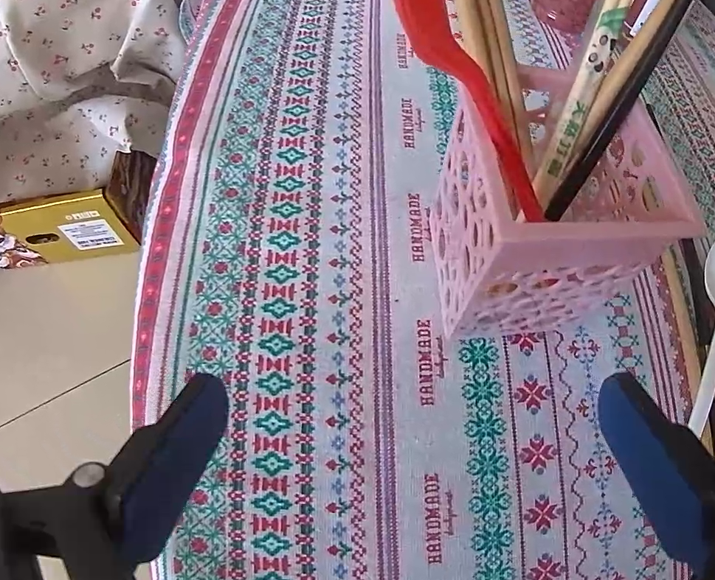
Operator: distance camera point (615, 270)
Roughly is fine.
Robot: 15 cm.
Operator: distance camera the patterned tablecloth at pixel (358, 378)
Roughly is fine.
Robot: 20 cm.
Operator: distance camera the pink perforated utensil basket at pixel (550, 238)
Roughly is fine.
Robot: 12 cm.
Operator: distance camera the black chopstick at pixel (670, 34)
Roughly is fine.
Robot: 12 cm.
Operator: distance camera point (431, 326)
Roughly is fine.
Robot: 21 cm.
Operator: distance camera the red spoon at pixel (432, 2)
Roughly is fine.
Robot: 10 cm.
